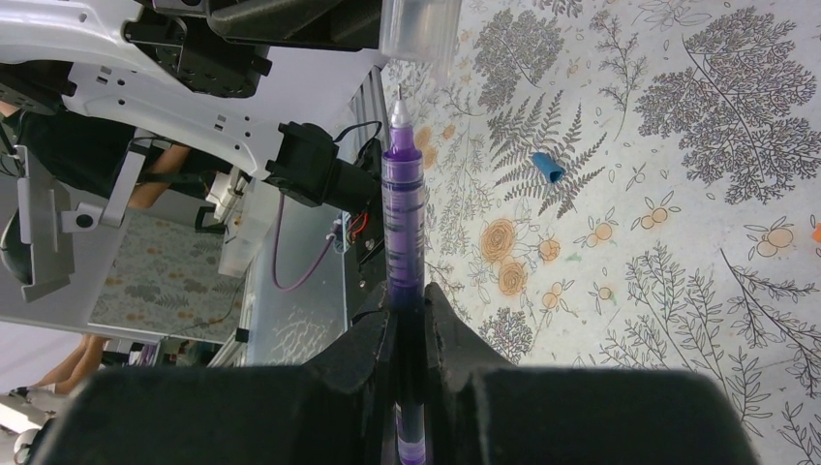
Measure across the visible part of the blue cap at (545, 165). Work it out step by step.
Physical size ≈ 2.9 cm
Edges: (533, 155), (560, 178)
Size in the image = sqrt((560 - 533)^2 + (178 - 155)^2) = 35 px
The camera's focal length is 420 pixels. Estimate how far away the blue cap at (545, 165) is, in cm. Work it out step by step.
Distance = focal length * physical size / size in the image = 420 * 2.9 / 35 = 34.8 cm
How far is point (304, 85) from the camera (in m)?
0.767
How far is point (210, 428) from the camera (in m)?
0.031
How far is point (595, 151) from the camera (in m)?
0.310
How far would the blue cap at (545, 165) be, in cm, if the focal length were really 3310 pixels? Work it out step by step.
Distance = focal length * physical size / size in the image = 3310 * 2.9 / 35 = 274.3 cm
